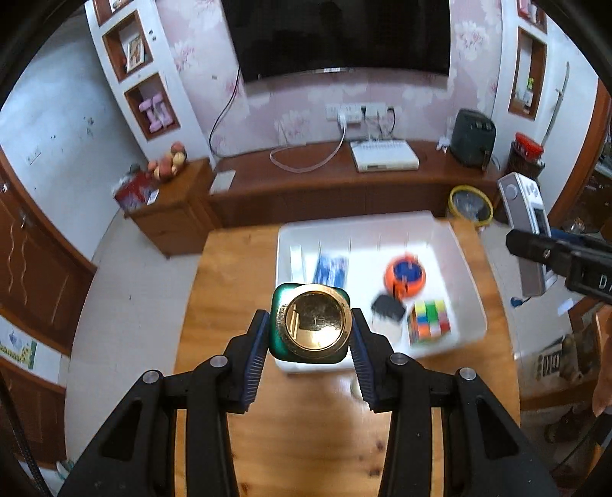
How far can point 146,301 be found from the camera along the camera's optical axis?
124.0cm

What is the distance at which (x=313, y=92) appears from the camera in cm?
101.3

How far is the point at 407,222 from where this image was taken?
0.399 metres

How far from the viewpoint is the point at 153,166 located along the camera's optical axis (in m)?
1.062

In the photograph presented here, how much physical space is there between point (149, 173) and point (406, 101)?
1489 mm

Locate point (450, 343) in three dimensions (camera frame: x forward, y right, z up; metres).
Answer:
(0.323, 0.242, -0.147)

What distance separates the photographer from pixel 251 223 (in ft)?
4.347

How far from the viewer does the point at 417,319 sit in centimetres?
31.1

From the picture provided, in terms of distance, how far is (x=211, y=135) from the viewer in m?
1.209

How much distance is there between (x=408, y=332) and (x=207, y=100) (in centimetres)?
139.7

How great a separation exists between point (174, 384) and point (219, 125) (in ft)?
4.722

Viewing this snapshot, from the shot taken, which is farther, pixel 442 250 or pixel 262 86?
pixel 262 86

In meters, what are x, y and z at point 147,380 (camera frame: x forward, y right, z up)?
(0.060, -0.056, -0.044)

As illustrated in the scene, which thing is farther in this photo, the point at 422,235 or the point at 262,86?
the point at 262,86

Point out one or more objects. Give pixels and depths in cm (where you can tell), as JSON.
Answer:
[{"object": "wooden counter", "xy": [230, 275], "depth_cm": 46.7}, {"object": "white plastic bin", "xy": [468, 275], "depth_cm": 30.7}, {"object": "glossy gold metal lid", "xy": [315, 326], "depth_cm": 9.2}, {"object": "green tin", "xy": [277, 324]}]

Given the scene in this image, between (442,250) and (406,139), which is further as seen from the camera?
(406,139)

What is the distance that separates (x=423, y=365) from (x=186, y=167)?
55.73 inches

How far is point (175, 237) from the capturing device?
1227 mm
